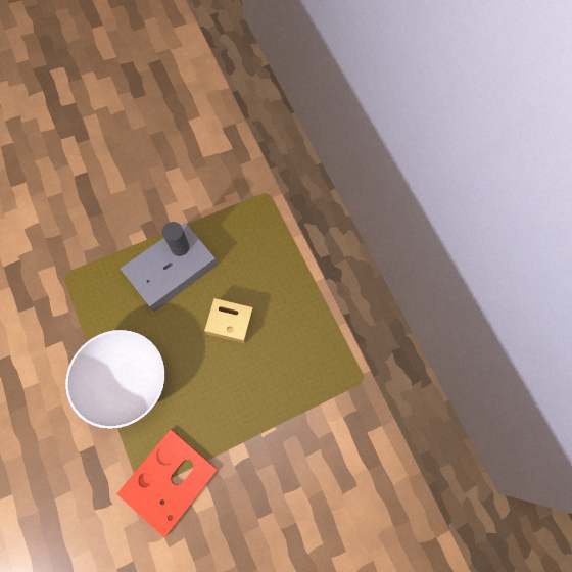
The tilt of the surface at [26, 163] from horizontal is 0 deg.
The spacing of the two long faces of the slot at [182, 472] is 1.9 centimeters.
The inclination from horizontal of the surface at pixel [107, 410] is 45 deg.
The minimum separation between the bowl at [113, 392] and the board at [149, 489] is 4.4 centimeters.
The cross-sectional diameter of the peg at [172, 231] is 3.0 centimeters.
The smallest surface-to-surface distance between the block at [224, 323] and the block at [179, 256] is 4.9 centimeters.
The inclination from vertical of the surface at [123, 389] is 90 deg.
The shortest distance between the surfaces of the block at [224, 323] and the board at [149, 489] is 15.0 centimeters.
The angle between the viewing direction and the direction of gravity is 17 deg.
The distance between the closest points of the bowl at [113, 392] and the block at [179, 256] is 4.9 centimeters.
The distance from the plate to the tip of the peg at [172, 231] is 6.3 centimeters.
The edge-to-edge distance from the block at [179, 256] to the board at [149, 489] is 18.3 centimeters.
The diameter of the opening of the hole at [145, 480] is 2.0 centimeters.
